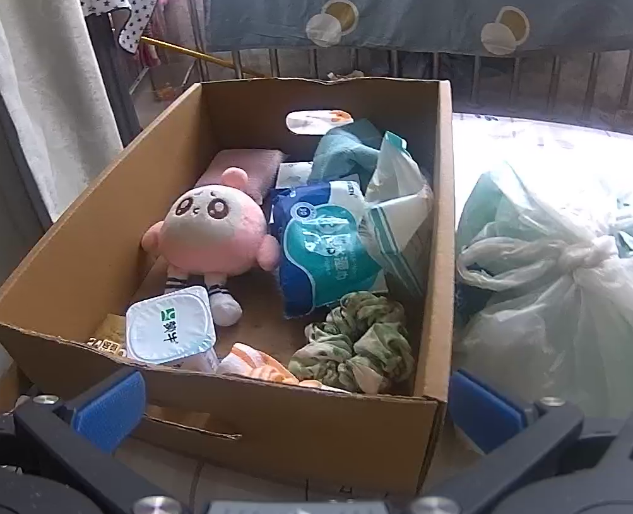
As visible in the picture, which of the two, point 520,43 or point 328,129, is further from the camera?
point 520,43

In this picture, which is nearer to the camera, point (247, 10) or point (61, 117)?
point (61, 117)

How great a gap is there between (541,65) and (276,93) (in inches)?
52.93

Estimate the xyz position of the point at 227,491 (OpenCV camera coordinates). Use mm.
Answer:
(-57, 153, 276)

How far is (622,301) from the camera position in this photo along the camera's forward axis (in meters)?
0.21

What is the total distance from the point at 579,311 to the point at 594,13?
1.48m

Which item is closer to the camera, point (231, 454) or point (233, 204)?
point (231, 454)

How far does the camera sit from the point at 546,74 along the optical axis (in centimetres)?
144.6

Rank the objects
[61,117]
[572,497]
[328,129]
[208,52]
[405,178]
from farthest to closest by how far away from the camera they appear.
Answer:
[208,52] > [61,117] > [328,129] > [405,178] > [572,497]

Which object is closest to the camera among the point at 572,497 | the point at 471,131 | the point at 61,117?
the point at 572,497

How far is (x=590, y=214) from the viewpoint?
0.817 ft

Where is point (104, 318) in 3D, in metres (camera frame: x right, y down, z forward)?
(-0.181, 0.053, 0.372)

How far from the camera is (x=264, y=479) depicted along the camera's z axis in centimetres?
28.2

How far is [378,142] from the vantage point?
0.48 metres

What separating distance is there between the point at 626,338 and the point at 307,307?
22.8 cm

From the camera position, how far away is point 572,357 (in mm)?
228

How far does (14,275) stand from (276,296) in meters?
0.21

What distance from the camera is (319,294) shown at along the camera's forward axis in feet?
1.17

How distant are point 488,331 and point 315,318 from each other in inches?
6.09

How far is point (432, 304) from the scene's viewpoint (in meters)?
0.23

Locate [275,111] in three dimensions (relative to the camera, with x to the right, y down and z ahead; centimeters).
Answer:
(-4.6, -16.5, 51.8)

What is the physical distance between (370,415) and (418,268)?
0.15m

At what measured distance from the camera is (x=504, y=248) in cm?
27.3
